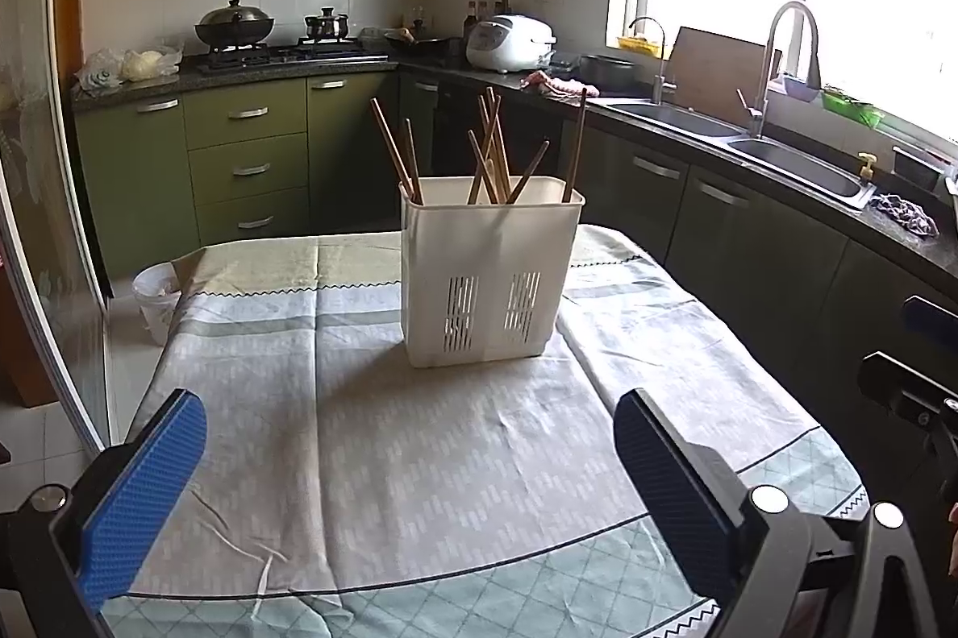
The estimated width of the white slotted utensil holder at x=490, y=271 is 13.9 cm.
Between the cloth-covered table at x=414, y=504 and the white slotted utensil holder at x=490, y=271, the distance is 18.8 cm.
The depth of the white slotted utensil holder at x=490, y=271 is 39.1 cm.
